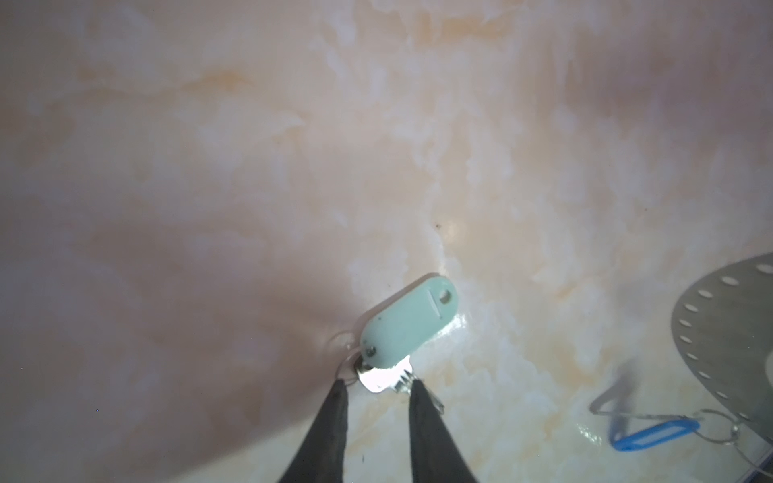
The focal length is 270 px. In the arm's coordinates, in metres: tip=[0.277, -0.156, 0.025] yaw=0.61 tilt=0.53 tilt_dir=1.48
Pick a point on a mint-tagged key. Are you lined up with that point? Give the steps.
Mint-tagged key: at (403, 327)
Going straight down, the gripper lands at: (363, 368)
Offset right in the picture ≈ 0.018 m
Offset up in the picture ≈ 0.013 m
Picture right, in the arm's axes = (cos(yaw), sin(yaw)) = (cos(0.61), sin(0.61)) = (0.820, 0.573)
Picture up, in the arm's axes = (-sin(yaw), cos(yaw)) = (-0.573, 0.820)
Move = offset right × picture right + offset up × picture up = 0.018 × (0.820, 0.573) + 0.013 × (-0.573, 0.820) = (0.007, 0.021) m
Target = tip + move = (0.277, -0.156) + (0.007, 0.021) = (0.284, -0.135) m
Distance to move = √(0.007² + 0.021²) = 0.022 m
Lined up (within 0.02 m)? 0.022 ≥ 0.02, so no
